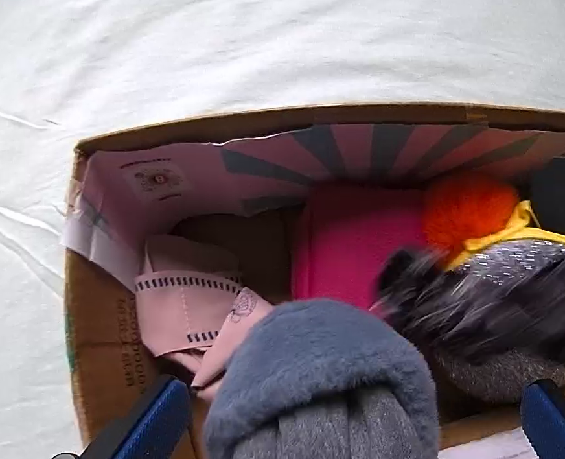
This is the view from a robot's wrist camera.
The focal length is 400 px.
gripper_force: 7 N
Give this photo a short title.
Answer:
Cardboard box of soft items
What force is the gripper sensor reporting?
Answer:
The gripper sensor is reporting a force of 7 N.
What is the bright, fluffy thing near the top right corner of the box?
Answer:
An orange pompom
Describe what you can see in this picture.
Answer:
An open cardboard box on a white sheet holds soft items in pink, grey, black and orange, with the blue-padded gripper fingers at the bottom edge.
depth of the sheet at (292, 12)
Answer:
28.1 cm
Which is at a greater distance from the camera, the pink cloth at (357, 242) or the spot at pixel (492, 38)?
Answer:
the spot at pixel (492, 38)
